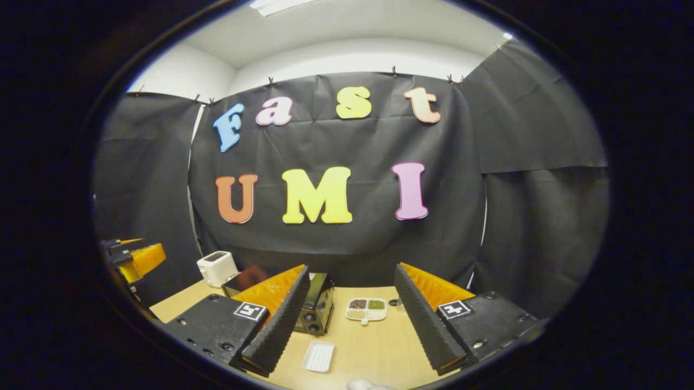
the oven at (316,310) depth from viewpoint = 0.390 m
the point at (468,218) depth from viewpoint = 0.752 m
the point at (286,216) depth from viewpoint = 0.843 m
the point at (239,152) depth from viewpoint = 0.841 m
